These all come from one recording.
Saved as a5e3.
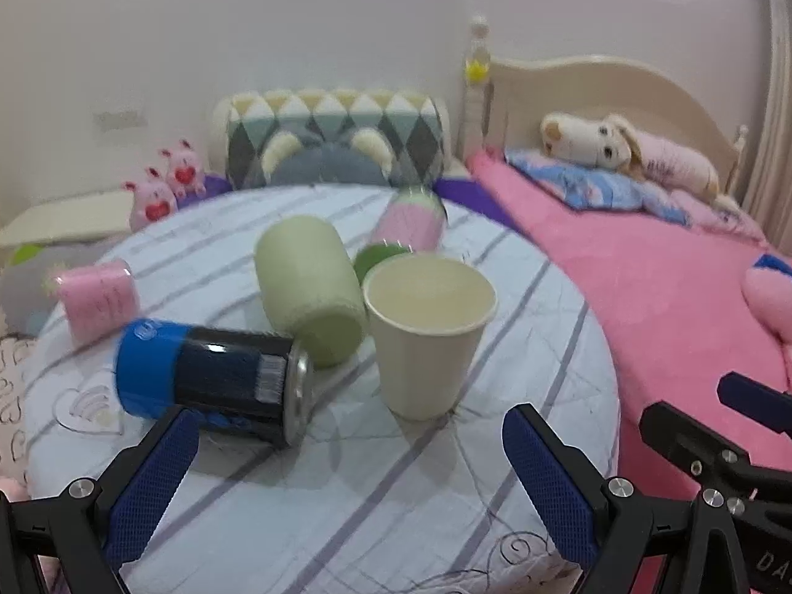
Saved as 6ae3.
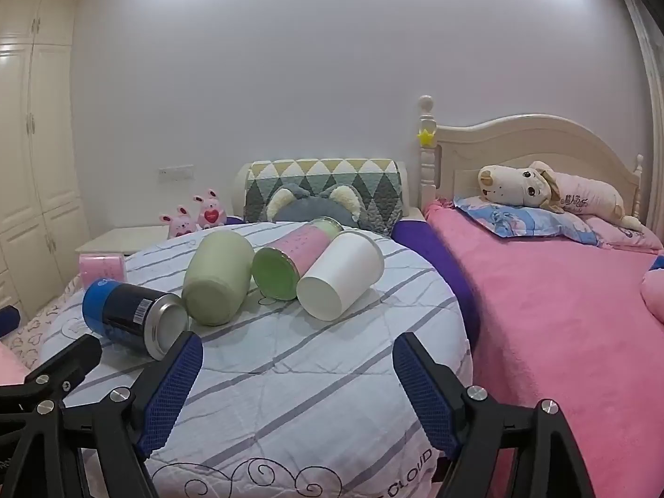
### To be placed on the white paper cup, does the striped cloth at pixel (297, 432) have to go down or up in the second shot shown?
up

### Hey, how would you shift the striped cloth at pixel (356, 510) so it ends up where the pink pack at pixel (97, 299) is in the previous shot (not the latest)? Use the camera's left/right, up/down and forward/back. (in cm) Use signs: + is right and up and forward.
-20.1, +11.1, +7.4

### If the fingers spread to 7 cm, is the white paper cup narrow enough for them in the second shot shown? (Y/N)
Y.

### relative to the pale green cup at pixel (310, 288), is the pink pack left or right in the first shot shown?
left

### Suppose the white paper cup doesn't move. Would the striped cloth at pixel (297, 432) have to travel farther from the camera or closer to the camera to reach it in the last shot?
farther

